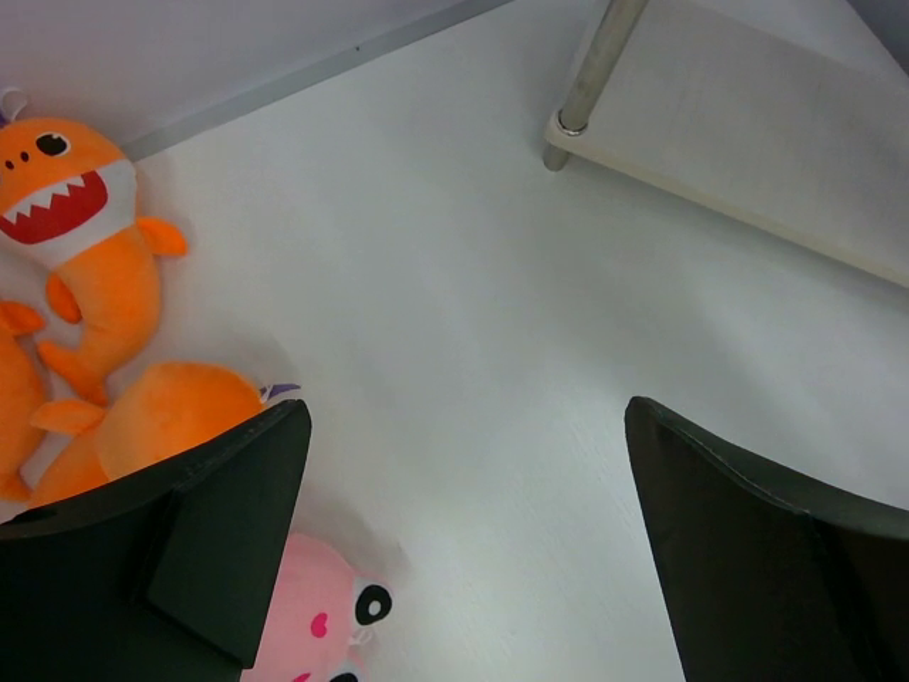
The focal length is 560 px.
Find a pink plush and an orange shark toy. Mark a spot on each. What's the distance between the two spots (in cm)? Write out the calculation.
Pink plush: pixel (323, 604), depth ≈ 38.1 cm
Orange shark toy: pixel (67, 181), depth ≈ 41.3 cm
Gap in the image plane ≈ 36.3 cm
Depth gap = 41.3 - 38.1 = 3.2 cm
Straight-line distance = √(gap in the image plane² + depth gap²) = √(36.3² + 3.2²) = 36.4 cm
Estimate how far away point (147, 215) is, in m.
0.50
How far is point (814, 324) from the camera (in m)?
0.54
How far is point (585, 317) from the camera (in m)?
0.52
